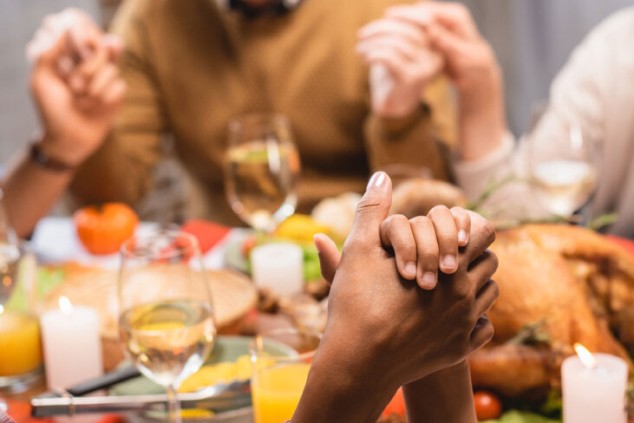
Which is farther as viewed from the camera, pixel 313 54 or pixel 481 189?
pixel 313 54

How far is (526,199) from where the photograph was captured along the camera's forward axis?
1409mm

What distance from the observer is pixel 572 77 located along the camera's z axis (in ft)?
6.63

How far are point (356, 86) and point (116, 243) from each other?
884 millimetres

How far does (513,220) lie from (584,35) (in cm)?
249

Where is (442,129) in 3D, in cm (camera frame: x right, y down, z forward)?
(31, -20, 211)

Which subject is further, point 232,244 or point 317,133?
point 317,133

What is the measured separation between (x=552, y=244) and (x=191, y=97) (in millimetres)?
1462

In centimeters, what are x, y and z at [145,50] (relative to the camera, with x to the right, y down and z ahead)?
(-46, -43, 234)

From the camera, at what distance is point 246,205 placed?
1431 mm

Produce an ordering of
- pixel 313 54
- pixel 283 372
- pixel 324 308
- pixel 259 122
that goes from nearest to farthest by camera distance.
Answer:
pixel 283 372
pixel 324 308
pixel 259 122
pixel 313 54

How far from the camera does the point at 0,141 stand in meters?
2.95

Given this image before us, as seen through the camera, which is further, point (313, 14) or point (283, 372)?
point (313, 14)

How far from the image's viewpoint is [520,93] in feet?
12.1

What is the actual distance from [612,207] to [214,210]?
3.46 ft

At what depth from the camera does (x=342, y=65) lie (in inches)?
88.8

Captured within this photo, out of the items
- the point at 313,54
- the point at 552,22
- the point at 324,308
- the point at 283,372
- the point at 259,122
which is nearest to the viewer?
the point at 283,372

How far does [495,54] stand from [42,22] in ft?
6.06

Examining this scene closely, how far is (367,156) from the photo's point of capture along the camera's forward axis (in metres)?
2.30

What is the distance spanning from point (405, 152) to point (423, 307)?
1.26 metres

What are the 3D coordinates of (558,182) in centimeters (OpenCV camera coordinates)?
(39, -5, 140)

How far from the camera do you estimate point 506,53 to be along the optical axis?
3.70 meters

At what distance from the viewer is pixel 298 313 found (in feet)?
3.52
